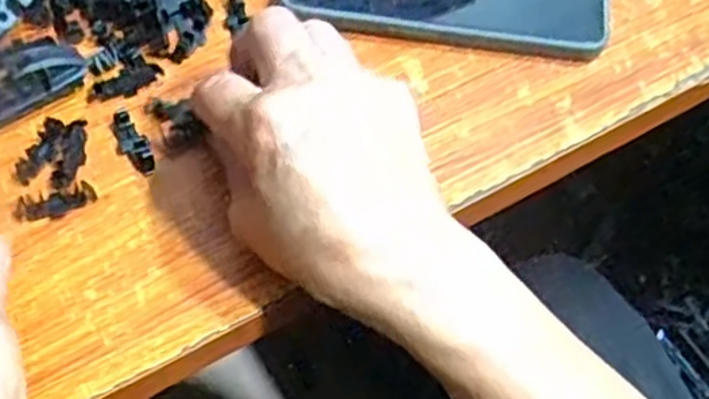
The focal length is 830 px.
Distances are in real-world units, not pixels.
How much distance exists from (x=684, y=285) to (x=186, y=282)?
1.840 feet

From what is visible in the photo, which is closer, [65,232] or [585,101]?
[65,232]

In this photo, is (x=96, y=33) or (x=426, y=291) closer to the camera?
(x=426, y=291)

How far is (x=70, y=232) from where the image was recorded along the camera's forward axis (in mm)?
363

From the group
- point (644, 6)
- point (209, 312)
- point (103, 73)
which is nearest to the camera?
point (209, 312)

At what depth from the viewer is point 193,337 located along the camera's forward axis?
1.125ft

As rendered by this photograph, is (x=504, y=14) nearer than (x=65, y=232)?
No

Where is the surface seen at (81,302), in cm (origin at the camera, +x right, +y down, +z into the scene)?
(-11.6, 4.4, 34.6)

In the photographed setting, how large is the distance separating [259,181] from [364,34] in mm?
143

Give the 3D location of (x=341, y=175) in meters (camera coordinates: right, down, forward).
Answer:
(-0.005, -0.008, 0.315)

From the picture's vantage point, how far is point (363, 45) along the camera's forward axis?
1.408 feet

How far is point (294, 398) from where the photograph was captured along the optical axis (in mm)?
904

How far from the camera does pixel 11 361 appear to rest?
274mm

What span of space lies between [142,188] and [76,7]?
111mm

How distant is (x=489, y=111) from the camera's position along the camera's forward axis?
41.7 centimetres

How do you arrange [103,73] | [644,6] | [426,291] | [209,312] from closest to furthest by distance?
1. [426,291]
2. [209,312]
3. [103,73]
4. [644,6]

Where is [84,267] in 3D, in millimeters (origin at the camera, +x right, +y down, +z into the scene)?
(-118, 30, 355)

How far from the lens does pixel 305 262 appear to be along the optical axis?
1.043 ft

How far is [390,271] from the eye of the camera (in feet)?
1.019

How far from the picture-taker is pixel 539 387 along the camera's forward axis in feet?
1.048

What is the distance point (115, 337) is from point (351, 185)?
119 millimetres

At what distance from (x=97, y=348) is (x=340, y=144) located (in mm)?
131

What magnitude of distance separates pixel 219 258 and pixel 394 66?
137mm
